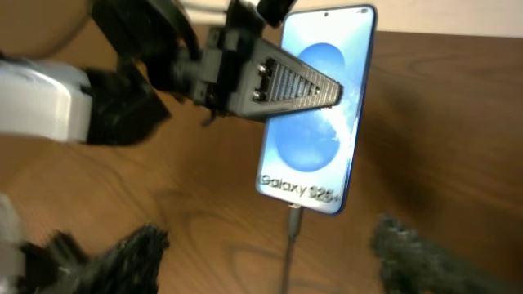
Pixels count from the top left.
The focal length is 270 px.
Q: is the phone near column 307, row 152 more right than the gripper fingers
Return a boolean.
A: true
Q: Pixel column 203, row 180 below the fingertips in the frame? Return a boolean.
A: false
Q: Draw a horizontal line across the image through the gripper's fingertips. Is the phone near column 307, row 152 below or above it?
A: above
